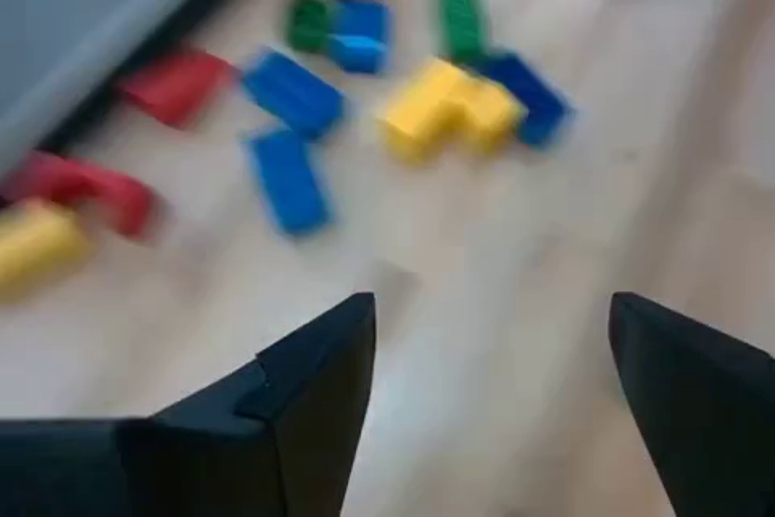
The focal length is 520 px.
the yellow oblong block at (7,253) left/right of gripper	left
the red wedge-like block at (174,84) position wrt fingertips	left by 17.8 cm, up by 3.1 cm, forward by 23.7 cm
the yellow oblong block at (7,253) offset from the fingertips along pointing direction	14.8 cm
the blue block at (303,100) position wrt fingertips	left by 9.8 cm, up by 2.1 cm, forward by 23.9 cm
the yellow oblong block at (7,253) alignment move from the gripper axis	left by 23.4 cm, down by 4.6 cm
